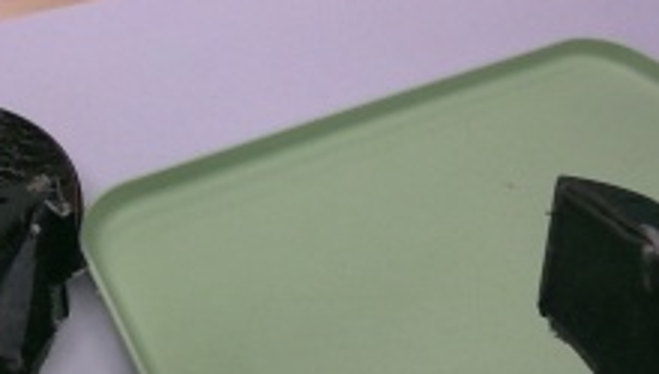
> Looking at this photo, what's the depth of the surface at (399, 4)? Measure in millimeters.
Around 508 mm.
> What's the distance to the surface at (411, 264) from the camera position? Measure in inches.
The camera is 12 in from the surface at (411, 264).
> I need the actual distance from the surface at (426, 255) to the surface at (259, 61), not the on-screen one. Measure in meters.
Close to 0.19 m.
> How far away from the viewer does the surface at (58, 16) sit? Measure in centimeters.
Somewhere near 45 cm.
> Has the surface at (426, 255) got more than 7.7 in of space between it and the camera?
yep
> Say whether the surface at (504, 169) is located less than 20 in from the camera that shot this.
yep
